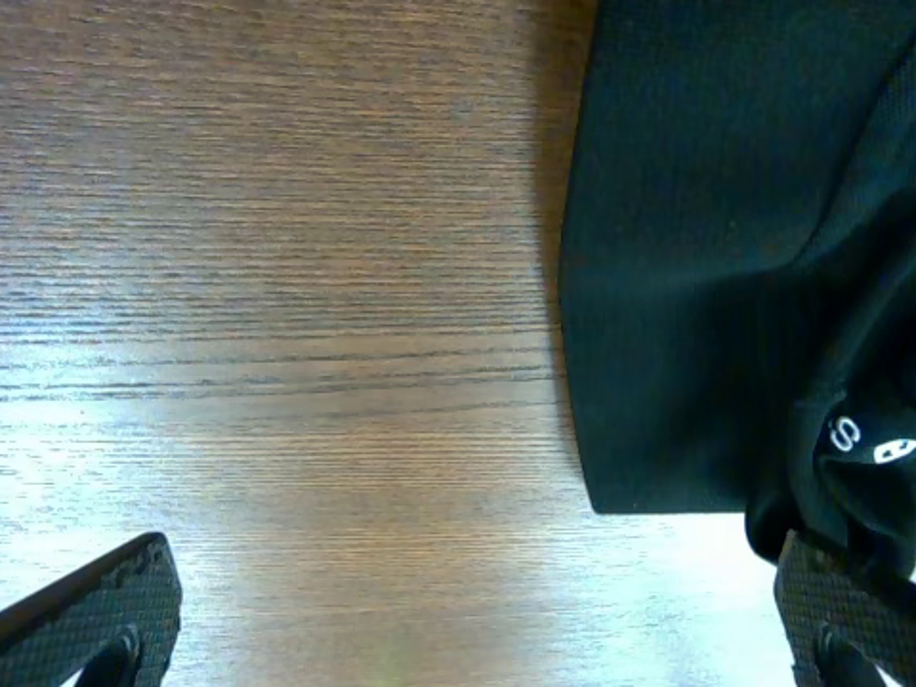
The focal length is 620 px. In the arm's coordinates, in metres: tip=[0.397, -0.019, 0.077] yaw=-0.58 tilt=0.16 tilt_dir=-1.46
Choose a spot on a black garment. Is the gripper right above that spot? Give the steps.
Black garment: at (827, 237)
Spot straight below the gripper: (448, 295)
Gap right in the image ≈ 0.085 m
Gap up in the image ≈ 0.026 m
Image right, in the arm's axes = (cos(yaw), sin(yaw)) = (cos(-0.58), sin(-0.58)) = (0.836, -0.548)
Image up, in the arm's axes = (-sin(yaw), cos(yaw)) = (0.548, 0.836)
Move = gap right × image right + gap up × image up = 0.085 × (0.836, -0.548) + 0.026 × (0.548, 0.836) = (0.085, -0.025) m
Goal = tip + move = (0.397, -0.019) + (0.085, -0.025) = (0.482, -0.044) m
Distance to move = √(0.085² + (-0.025)²) = 0.089 m
Lined up (within 0.02 m)? 0.089 ≥ 0.02, so no
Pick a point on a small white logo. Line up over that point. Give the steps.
Small white logo: at (894, 449)
Spot straight below the gripper: (448, 295)
Gap right in the image ≈ 0.113 m
Gap up in the image ≈ -0.028 m
Image right, in the arm's axes = (cos(yaw), sin(yaw)) = (cos(-0.58), sin(-0.58)) = (0.836, -0.548)
Image up, in the arm's axes = (-sin(yaw), cos(yaw)) = (0.548, 0.836)
Move = gap right × image right + gap up × image up = 0.113 × (0.836, -0.548) + (-0.028) × (0.548, 0.836) = (0.079, -0.085) m
Goal = tip + move = (0.397, -0.019) + (0.079, -0.085) = (0.476, -0.104) m
Distance to move = √(0.079² + (-0.085)²) = 0.116 m
Lined up before the move (within 0.02 m)? 0.116 ≥ 0.02, so no
